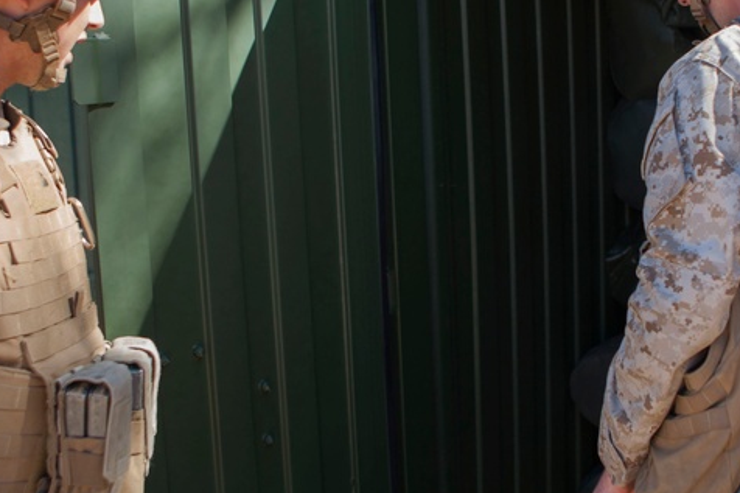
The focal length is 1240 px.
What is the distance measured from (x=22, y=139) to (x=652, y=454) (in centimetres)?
120

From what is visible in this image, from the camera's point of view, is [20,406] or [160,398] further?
[160,398]

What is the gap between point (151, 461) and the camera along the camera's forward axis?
261 centimetres

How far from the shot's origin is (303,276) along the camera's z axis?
295 centimetres

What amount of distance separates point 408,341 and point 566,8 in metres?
1.32

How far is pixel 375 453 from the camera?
10.4 feet

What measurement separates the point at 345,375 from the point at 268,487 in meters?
0.36

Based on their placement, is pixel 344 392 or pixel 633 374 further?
pixel 344 392

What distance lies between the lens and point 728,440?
2.07m

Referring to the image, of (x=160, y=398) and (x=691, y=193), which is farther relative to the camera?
(x=160, y=398)

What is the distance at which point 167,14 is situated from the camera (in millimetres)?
2570

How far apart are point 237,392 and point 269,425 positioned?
15 cm

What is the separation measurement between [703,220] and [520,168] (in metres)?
1.70

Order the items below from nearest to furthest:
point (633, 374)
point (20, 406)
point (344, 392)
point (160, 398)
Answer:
point (20, 406) → point (633, 374) → point (160, 398) → point (344, 392)

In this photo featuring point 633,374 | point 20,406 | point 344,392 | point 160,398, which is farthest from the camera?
point 344,392

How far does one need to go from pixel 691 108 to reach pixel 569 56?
1882mm

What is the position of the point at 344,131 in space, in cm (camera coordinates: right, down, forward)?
(-6, -28, 302)

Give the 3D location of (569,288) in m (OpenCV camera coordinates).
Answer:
(0.66, 0.14, 4.06)

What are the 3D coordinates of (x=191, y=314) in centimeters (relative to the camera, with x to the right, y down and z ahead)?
(-38, 15, 268)

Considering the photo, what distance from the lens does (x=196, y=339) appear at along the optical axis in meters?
2.69

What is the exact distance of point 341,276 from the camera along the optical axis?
305 cm

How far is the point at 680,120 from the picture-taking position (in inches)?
83.3

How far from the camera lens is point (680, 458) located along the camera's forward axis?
6.89 feet
